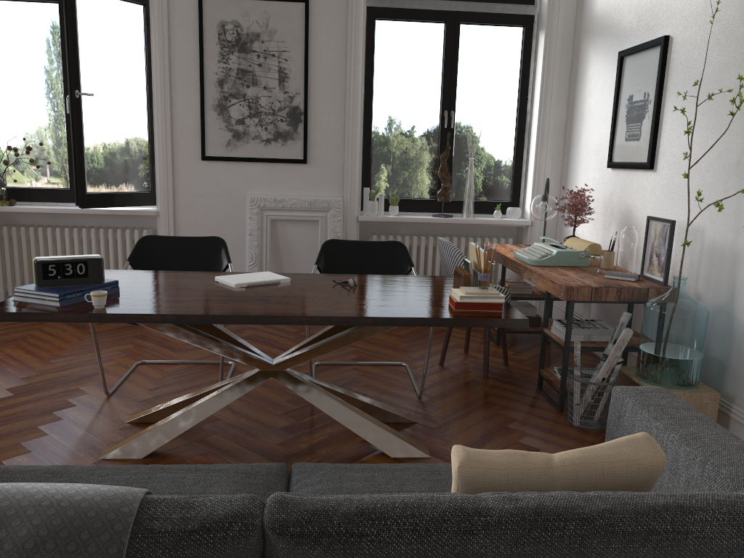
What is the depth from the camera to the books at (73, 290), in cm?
284.1
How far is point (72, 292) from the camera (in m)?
2.835
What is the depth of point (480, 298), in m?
2.896
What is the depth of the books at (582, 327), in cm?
380.4
